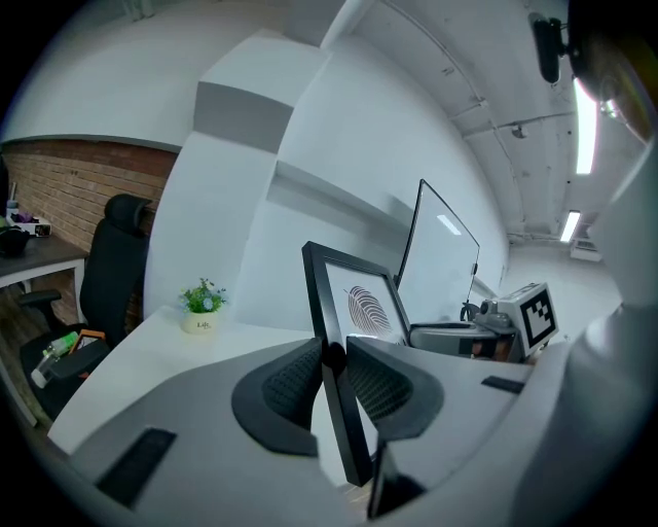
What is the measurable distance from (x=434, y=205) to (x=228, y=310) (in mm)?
1238

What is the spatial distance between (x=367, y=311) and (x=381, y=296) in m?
0.035

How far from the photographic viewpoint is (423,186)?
777 mm

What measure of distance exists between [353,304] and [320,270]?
4.4cm

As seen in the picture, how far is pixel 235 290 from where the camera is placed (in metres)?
0.568

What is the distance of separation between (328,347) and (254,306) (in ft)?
2.669

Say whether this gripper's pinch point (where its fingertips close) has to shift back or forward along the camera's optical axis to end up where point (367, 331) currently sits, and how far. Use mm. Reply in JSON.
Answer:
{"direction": "forward", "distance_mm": 27}

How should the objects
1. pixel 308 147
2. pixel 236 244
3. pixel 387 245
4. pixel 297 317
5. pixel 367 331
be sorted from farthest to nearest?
pixel 387 245, pixel 297 317, pixel 308 147, pixel 236 244, pixel 367 331

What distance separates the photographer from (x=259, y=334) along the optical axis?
0.565 metres

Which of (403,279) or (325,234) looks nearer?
(403,279)

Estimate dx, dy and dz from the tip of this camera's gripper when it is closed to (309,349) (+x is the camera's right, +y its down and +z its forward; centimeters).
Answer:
(-2.2, 0.2, -1.9)

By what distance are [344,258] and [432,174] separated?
1.413 meters

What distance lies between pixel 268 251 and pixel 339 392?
781 millimetres

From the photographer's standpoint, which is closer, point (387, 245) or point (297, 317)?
point (297, 317)

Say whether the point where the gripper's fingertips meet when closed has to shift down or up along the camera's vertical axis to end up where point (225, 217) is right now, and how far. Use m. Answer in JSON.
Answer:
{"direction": "up", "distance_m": 0.227}

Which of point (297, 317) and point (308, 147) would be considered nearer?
point (308, 147)

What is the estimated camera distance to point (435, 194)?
834 mm

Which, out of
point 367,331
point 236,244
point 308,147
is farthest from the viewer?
point 308,147

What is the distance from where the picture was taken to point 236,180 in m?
0.520

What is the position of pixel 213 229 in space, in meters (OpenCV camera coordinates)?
(-0.455, -0.129, 0.508)

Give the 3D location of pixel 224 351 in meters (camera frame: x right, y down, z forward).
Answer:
(-0.335, 0.280, 0.391)

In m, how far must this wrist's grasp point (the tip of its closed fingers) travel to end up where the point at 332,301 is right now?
0.030

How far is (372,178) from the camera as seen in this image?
2.654 feet

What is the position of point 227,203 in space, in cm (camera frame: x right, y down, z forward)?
(-40.4, -23.1, 51.8)

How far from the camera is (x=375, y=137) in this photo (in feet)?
2.606

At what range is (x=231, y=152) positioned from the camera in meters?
0.492

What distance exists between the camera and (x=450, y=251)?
98.7 cm
